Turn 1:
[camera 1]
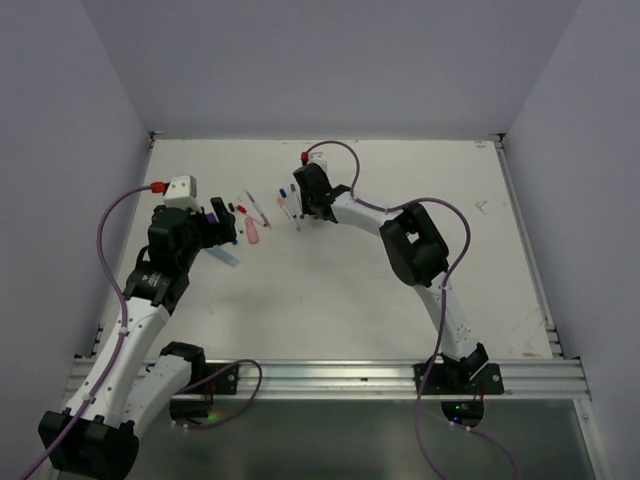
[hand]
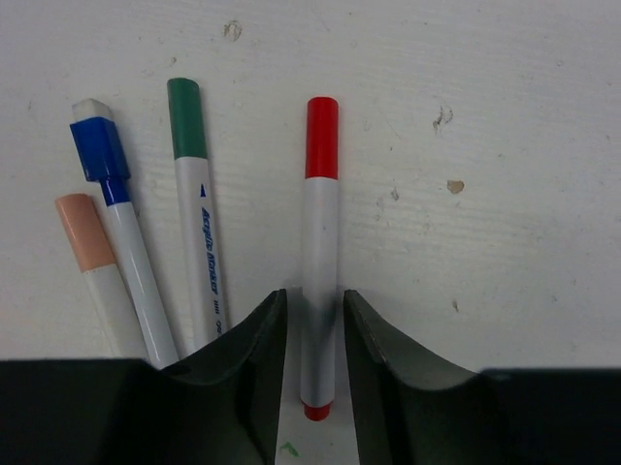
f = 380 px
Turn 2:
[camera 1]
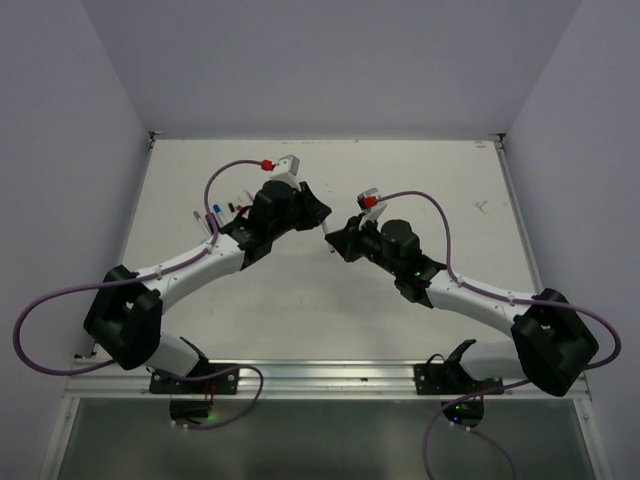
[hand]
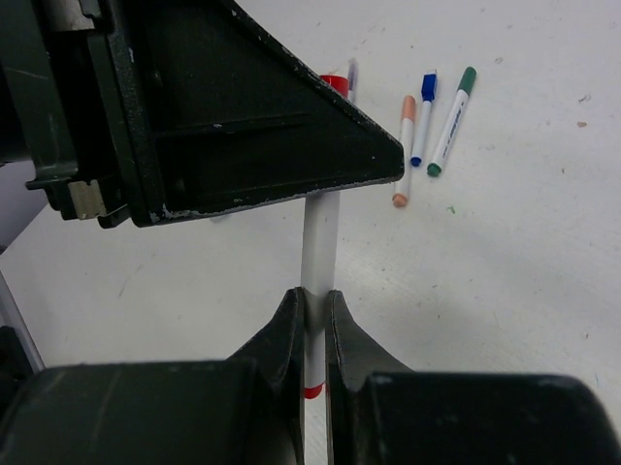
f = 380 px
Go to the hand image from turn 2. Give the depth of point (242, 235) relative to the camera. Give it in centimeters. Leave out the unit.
39.5
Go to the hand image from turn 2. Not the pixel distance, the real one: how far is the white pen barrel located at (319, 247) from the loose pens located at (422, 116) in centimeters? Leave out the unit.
27.7
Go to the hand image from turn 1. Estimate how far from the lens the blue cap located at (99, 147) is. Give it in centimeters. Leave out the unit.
14.1
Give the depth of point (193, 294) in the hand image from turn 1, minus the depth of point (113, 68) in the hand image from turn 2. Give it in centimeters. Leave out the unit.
5.6
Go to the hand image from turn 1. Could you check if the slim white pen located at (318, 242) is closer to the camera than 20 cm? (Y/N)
Y
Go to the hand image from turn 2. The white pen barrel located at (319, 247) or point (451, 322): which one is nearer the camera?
white pen barrel located at (319, 247)
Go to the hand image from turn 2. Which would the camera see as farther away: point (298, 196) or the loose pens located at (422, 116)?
loose pens located at (422, 116)
